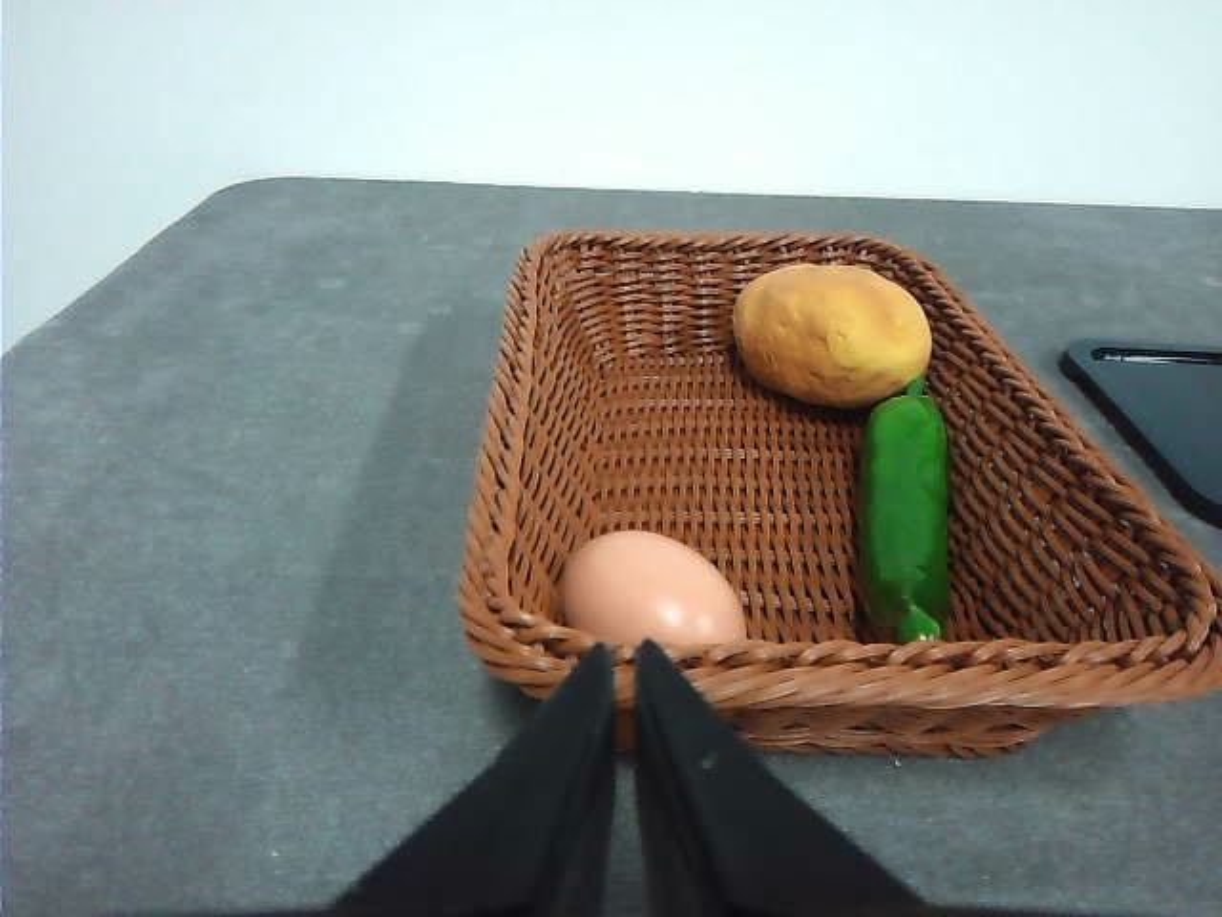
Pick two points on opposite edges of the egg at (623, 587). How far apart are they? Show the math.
Actual size ~ 4.9 cm
Opposite edges: (560, 586), (733, 591)
Apparent size = sqrt((733 - 560)**2 + (591 - 586)**2) = 173 px
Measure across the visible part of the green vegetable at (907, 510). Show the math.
Actual size ~ 2.9 cm
Opposite edges: (858, 511), (947, 510)
Apparent size = sqrt((947 - 858)**2 + (511 - 510)**2) = 89 px
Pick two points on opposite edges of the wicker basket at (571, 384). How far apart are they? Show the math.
Actual size ~ 19.4 cm
Opposite edges: (476, 481), (1149, 504)
Apparent size = sqrt((1149 - 476)**2 + (504 - 481)**2) = 673 px
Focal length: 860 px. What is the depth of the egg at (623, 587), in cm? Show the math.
Distance from the camera = focal length * actual size / apparent size = 860 * 4.9 / 173 = 24.4 cm
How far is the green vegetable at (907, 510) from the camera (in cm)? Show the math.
Distance from the camera = focal length * actual size / apparent size = 860 * 2.9 / 89 = 28.0 cm
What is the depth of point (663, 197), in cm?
69.9
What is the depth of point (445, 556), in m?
0.320
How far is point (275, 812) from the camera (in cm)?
23.1
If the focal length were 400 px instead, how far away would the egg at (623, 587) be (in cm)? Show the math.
Distance from the camera = focal length * actual size / apparent size = 400 * 4.9 / 173 = 11.3 cm
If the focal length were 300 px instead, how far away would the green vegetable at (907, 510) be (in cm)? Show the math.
Distance from the camera = focal length * actual size / apparent size = 300 * 2.9 / 89 = 9.8 cm
